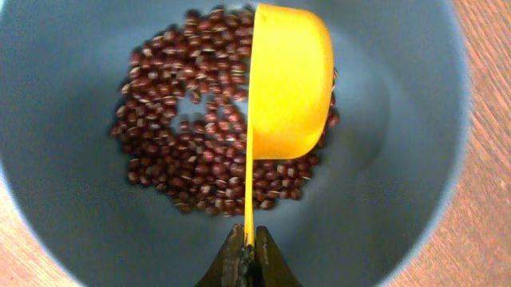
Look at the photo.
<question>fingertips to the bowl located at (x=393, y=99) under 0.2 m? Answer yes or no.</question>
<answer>Yes.</answer>
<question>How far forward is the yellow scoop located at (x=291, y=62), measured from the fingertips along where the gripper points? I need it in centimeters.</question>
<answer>3.7 cm.</answer>
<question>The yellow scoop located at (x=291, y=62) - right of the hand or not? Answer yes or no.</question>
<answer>Yes.</answer>
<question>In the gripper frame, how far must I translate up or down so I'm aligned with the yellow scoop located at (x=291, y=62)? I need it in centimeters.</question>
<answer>Up: 5.7 cm.</answer>
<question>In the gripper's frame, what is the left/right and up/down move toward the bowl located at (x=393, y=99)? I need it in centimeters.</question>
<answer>Right: 7.8 cm, up: 3.4 cm.</answer>
